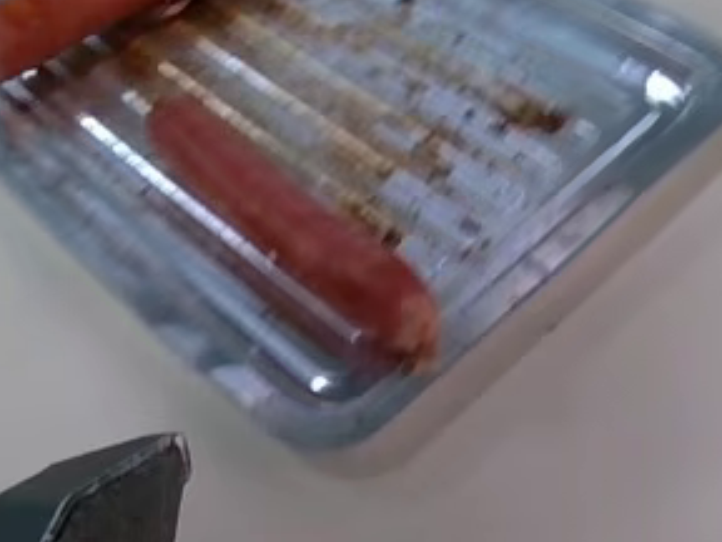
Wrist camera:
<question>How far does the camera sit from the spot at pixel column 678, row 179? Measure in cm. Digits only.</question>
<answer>23.1</answer>
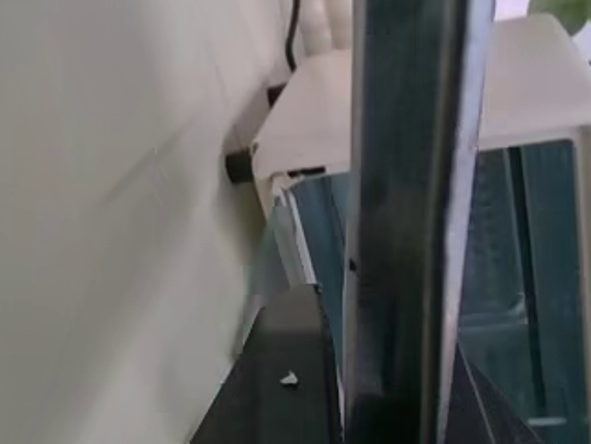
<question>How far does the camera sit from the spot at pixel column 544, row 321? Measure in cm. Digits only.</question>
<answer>41.2</answer>
